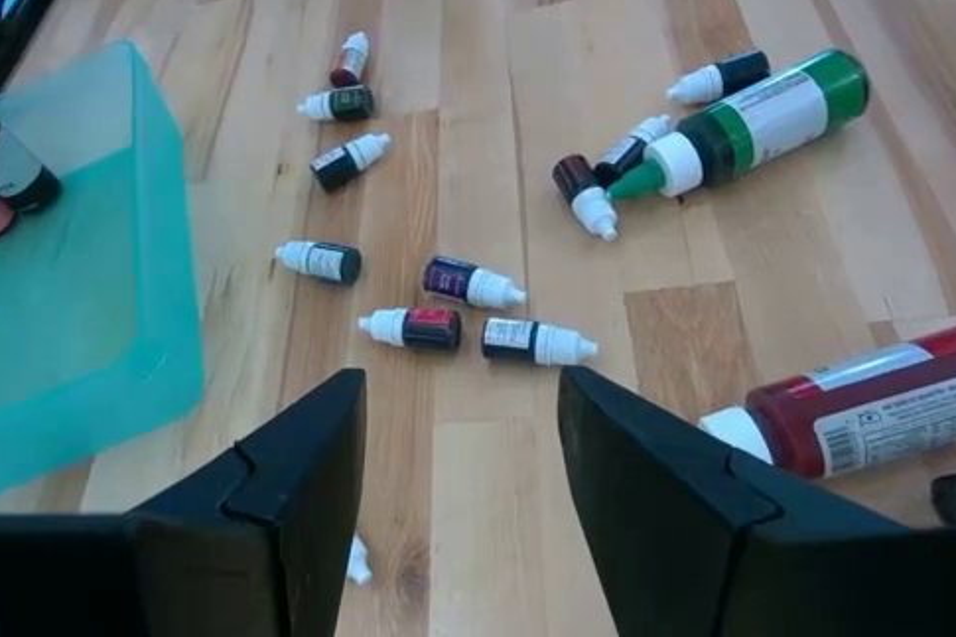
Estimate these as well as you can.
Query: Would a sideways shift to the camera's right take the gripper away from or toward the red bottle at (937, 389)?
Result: toward
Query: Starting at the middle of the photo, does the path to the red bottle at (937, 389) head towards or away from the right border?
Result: towards
